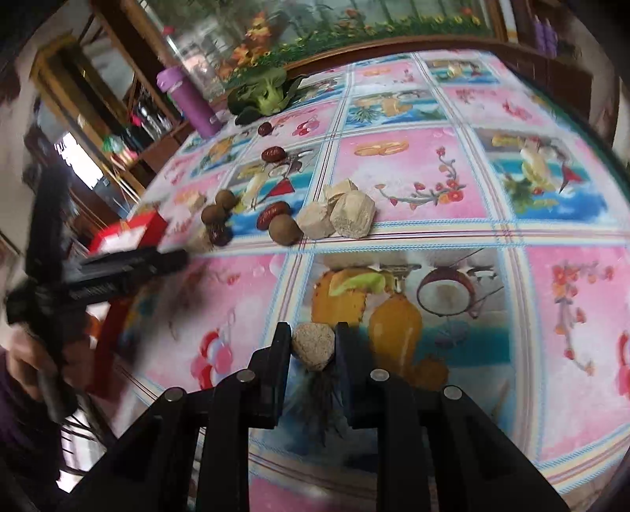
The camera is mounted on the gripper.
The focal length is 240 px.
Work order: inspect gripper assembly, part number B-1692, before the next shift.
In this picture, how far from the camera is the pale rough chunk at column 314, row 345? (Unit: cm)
About 11.6 cm.
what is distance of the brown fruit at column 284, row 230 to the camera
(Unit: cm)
Maybe 16.6 cm.
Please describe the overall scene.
A black gripper holds a pale, rough piece above a table covered with a colourful cloth printed with fruit and flowers. Further back on the table lie small brown and dark red items, more pale chunks, a green vegetable and a purple bottle. A second black gripper device is held by a hand at the left.
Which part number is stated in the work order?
Part number B-1692.
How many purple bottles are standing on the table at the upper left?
There is one purple bottle there.
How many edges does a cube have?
A cube has twelve edges.
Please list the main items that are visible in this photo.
The photo shows a patterned tablecloth, pale chunks, round brown items, dark red oval items, a green leafy vegetable, a purple bottle, a red box and black grippers.
